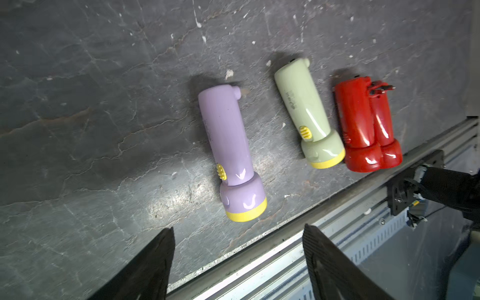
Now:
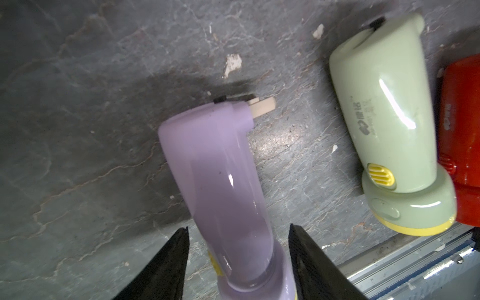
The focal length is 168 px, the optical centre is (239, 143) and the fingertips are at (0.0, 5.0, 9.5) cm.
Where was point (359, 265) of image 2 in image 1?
[313, 219]
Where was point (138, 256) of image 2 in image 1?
[169, 183]
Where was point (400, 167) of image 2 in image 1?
[311, 125]
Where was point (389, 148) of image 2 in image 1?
[304, 114]
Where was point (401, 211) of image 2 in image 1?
[318, 152]
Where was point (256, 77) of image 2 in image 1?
[240, 81]
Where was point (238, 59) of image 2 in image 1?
[231, 72]
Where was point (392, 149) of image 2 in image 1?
[306, 115]
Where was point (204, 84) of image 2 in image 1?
[215, 82]
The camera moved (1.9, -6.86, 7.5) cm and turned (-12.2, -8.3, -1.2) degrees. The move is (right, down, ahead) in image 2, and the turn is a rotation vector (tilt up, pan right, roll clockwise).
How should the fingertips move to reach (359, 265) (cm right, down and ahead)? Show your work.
Same point in image 1: (313, 219)
Lens distortion: small
Corrected for the turn = (313, 219) rotated by (12.2, 8.3, 1.2) degrees = (336, 185)
Parallax in y = 185 - 265 = -80 px
Pixels from centre = 185 - 143 = 42 px
Depth = (focal length * move down - pixels from centre * move ahead) / parallax = (168 * (-6.86) - 42 * 7.5) / (-80) = (-1152.48 - 315) / (-80) = -1467.48 / (-80) = 18.3 cm
Right of the camera: about 13.1 cm
Down from the camera: about 12.6 cm
From the fingertips = (right, down, depth) - fingertips = (13.1, 12.6, 18.3) - (0.0, 5.0, 9.5) = (13.1, 7.6, 8.8) cm
Is that point where the fingertips would close? no
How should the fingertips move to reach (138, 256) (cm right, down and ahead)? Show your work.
Same point in image 1: (169, 183)
Lens distortion: small
Corrected for the turn = (169, 183) rotated by (12.2, 8.3, 1.2) degrees = (197, 144)
Parallax in y = 144 - 256 = -112 px
Pixels from centre = 144 - 143 = 1 px
Depth = (focal length * move down - pixels from centre * move ahead) / parallax = (168 * (-6.86) - 1 * 7.5) / (-112) = (-1152.48 - 7.5) / (-112) = -1159.98 / (-112) = 10.4 cm
Right of the camera: about -6.3 cm
Down from the camera: about 6.6 cm
From the fingertips = (right, down, depth) - fingertips = (-6.3, 6.6, 10.4) - (0.0, 5.0, 9.5) = (-6.3, 1.6, 0.9) cm
Is that point where the fingertips would close? no
